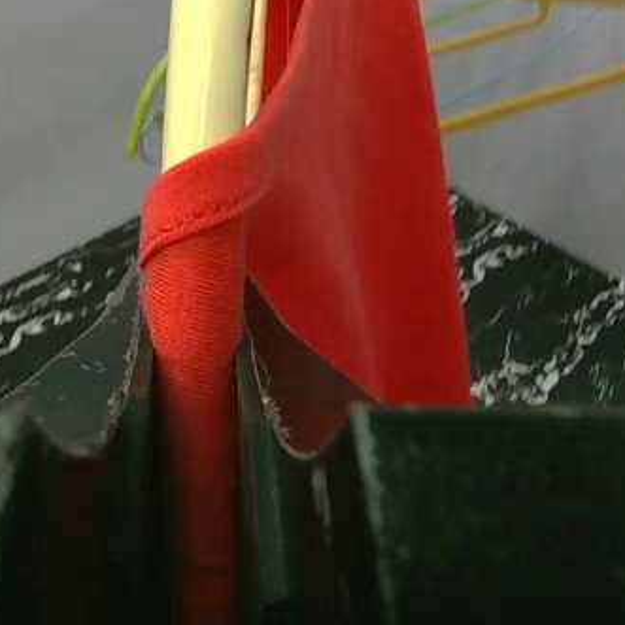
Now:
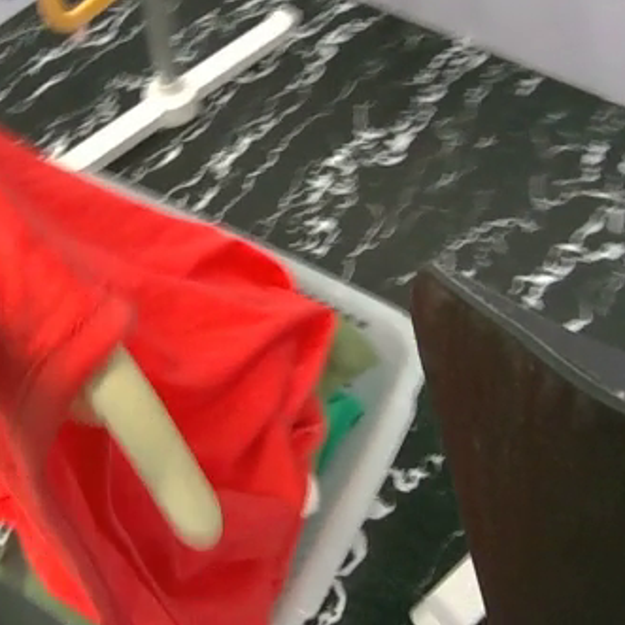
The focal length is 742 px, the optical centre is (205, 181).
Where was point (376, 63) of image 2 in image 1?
[528, 293]
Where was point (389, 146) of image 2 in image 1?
[539, 384]
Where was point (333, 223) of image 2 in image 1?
hidden
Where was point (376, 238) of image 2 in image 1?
hidden
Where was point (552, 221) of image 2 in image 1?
out of view
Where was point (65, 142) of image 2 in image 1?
hidden
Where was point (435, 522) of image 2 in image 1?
out of view
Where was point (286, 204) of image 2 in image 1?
hidden
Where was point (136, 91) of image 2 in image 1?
hidden
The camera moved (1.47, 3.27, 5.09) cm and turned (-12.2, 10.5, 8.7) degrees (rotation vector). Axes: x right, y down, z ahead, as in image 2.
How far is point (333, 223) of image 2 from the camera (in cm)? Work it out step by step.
Match in image 1: hidden, so can't triangulate
Depth ≈ 70.5 cm
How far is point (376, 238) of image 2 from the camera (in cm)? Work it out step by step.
Match in image 1: hidden, so can't triangulate
Depth ≈ 68.8 cm
